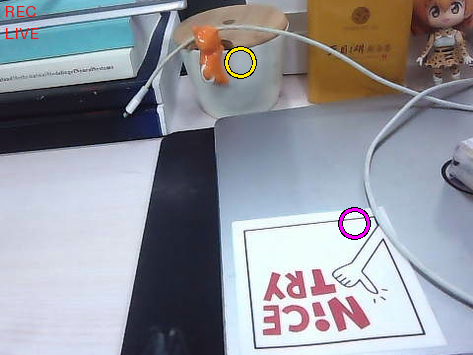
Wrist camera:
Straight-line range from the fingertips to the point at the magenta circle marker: 0.195 m.
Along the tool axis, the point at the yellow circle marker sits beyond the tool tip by 0.308 m.
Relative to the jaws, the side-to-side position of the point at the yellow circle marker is 0.028 m to the right.
